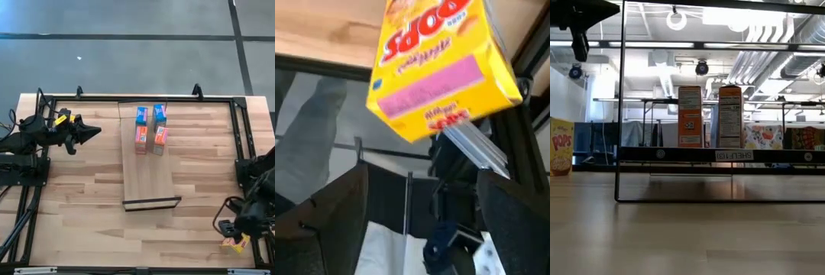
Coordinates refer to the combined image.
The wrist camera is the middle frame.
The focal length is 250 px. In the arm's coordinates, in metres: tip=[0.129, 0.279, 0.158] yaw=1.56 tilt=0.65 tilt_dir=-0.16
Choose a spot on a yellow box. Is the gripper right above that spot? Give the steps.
Yellow box: pixel (438, 65)
Going straight down, the gripper lands at: (429, 110)
Error right in the picture ≈ 0.002 m
Error up in the picture ≈ 0.021 m
Picture right, in the arm's axes = (cos(yaw), sin(yaw)) = (cos(1.56), sin(1.56)) = (0.011, 1.000)
Picture up, in the arm's axes = (-sin(yaw), cos(yaw)) = (-1.000, 0.011)
Move = error right × picture right + error up × picture up = 0.002 × (0.011, 1.000) + 0.021 × (-1.000, 0.011) = (-0.021, 0.002) m
New position = tip + move = (0.129, 0.279) + (-0.021, 0.002) = (0.108, 0.281) m
Length of the move = √((-0.021)² + 0.002²) = 0.021 m
Lined up (within 0.02 m)? 0.021 ≥ 0.02, so no
